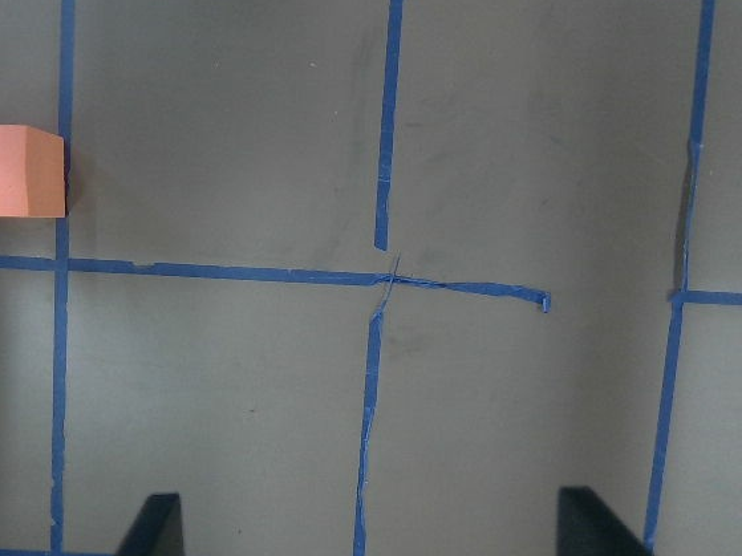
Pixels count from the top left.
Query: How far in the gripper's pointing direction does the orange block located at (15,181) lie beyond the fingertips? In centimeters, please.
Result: 26.0 cm
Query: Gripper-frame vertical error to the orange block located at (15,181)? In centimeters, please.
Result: 10.0 cm up
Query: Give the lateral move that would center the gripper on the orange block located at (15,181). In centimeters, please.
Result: 21.8 cm left
